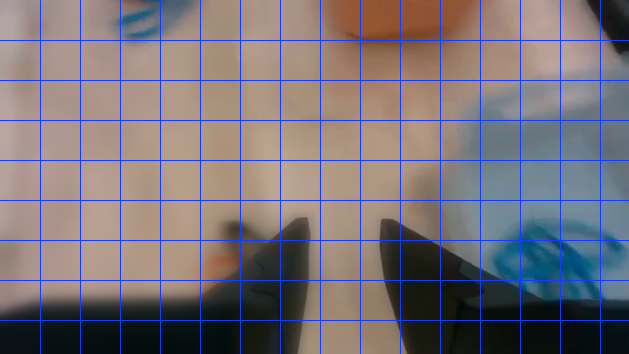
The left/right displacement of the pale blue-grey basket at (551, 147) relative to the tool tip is 16.3 centimeters to the right.
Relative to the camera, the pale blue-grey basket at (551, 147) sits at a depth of 23.3 centimeters.
